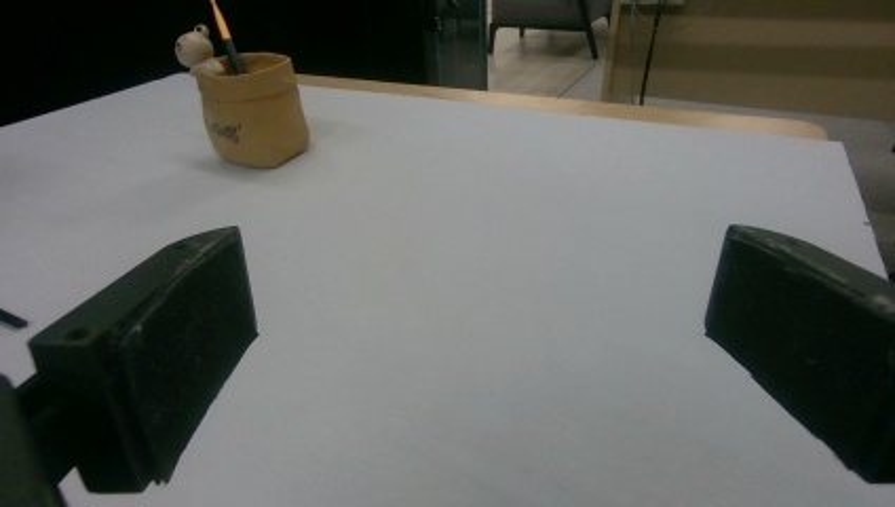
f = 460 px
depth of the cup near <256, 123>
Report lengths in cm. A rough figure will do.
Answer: It's 36 centimeters away.
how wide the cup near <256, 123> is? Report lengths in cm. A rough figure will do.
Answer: Somewhere near 8 centimeters.
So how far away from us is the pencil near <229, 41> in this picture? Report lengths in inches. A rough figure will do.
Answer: Somewhere near 15 inches.
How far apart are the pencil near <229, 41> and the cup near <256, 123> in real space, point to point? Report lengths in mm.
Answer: Best guess: 85 millimeters.
